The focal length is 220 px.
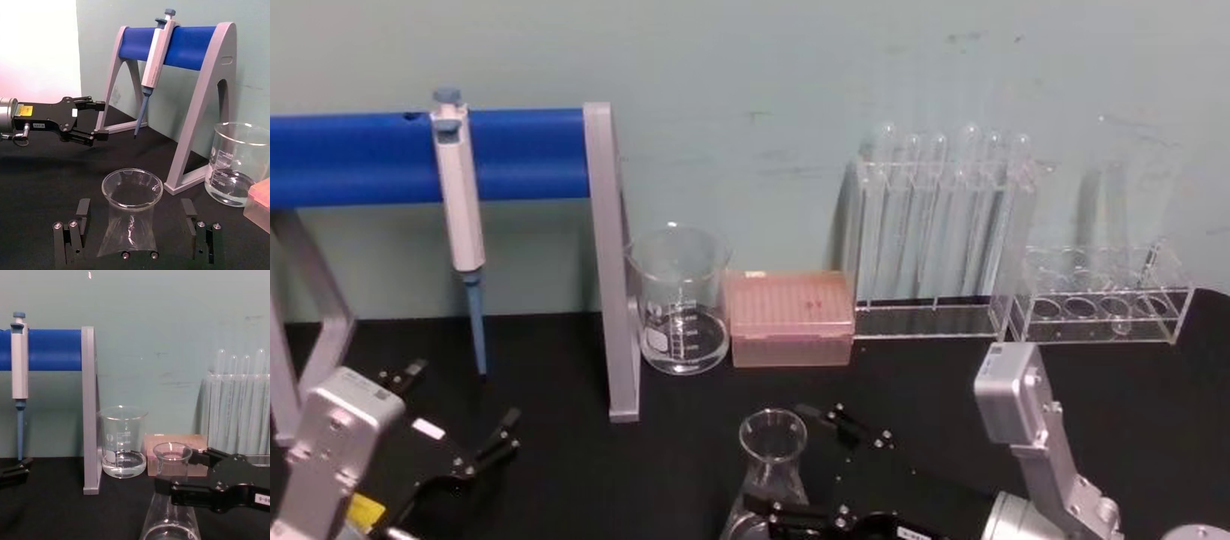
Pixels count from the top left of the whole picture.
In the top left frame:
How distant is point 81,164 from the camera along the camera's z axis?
0.456m

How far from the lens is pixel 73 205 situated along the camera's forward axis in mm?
343

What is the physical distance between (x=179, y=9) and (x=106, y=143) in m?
0.350

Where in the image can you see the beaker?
(240, 163)

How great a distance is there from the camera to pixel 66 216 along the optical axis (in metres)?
0.321

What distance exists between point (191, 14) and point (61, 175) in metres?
0.425

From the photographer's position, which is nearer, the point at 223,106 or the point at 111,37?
the point at 223,106

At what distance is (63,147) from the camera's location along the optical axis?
1.706 feet

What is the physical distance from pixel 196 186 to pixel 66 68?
2.765 ft

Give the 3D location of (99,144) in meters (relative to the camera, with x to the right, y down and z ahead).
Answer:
(-0.087, 0.023, 0.543)

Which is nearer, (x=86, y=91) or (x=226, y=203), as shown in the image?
(x=226, y=203)

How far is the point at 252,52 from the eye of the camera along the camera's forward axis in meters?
0.385

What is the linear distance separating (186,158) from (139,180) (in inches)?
8.00

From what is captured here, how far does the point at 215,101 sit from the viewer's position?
1.511 feet

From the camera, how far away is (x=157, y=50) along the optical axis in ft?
1.288

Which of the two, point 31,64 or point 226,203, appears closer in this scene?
point 226,203

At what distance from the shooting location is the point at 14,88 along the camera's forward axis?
0.941 m

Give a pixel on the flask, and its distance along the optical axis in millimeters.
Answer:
(130,221), 152 millimeters

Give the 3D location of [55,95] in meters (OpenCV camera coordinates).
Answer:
(-0.379, -0.189, 1.037)
